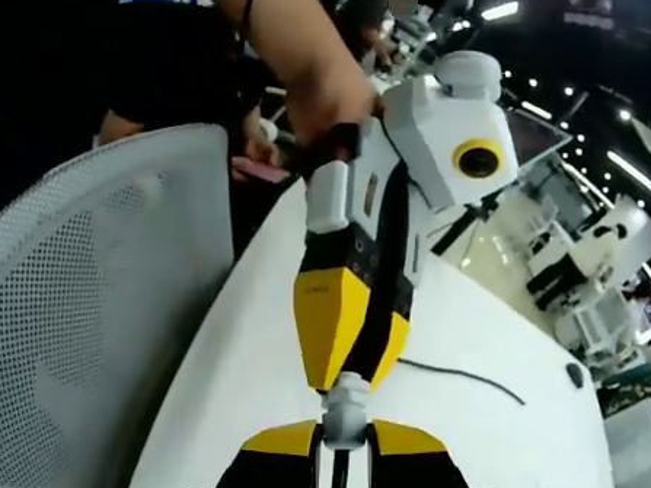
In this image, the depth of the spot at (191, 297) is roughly 29 centimetres.
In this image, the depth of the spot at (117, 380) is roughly 19 centimetres.
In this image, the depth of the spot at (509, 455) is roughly 34 centimetres.
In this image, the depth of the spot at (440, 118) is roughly 13 centimetres.
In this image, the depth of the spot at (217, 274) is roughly 34 centimetres.
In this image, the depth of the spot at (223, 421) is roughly 22 centimetres.
